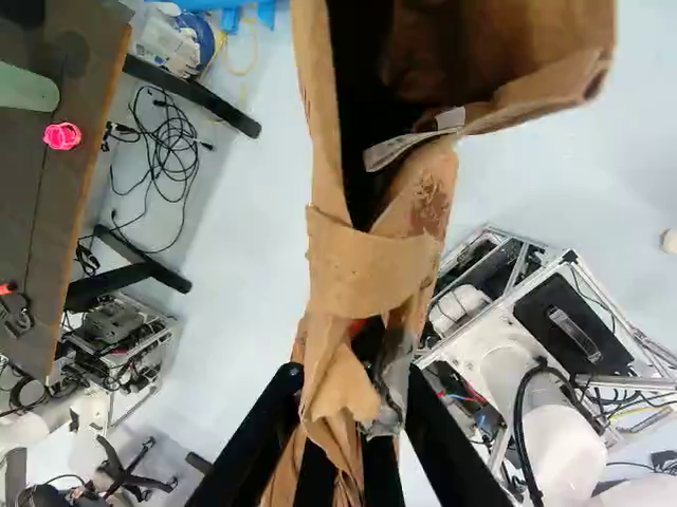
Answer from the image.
Going straight from the surface at (514, 144) to the surface at (541, 278) covers 0.684 m.
From the viewpoint of this photo, the surface at (237, 60) is 1.022 m away.
The z-distance from the camera to the surface at (220, 332) is 1.400 m.
Measured from the camera, the surface at (541, 278) is 0.557 m away.
Straight-line distance, the surface at (220, 332) to the surface at (182, 390): 0.550 m.
The picture puts the surface at (432, 453) at a depth of 0.097 m.
Looking at the surface at (514, 144) and the surface at (150, 284), the one further back is the surface at (150, 284).
